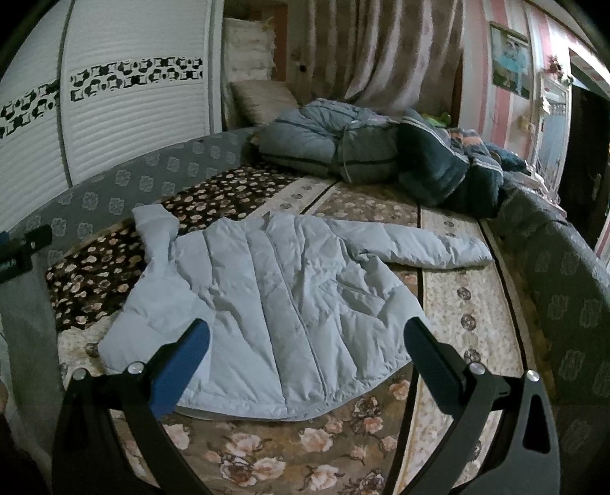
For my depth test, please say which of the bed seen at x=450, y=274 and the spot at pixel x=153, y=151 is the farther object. The spot at pixel x=153, y=151 is further.
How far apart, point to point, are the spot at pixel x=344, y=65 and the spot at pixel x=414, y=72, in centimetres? Roughly 60.5 cm.
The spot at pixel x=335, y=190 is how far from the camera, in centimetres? Around 106.6 cm.
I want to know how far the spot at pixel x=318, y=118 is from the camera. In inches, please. The depth is 48.6 in.
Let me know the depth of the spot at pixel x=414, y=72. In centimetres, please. The depth is 136.7 cm.
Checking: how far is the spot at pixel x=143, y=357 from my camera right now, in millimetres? I'd estimate 234 mm.
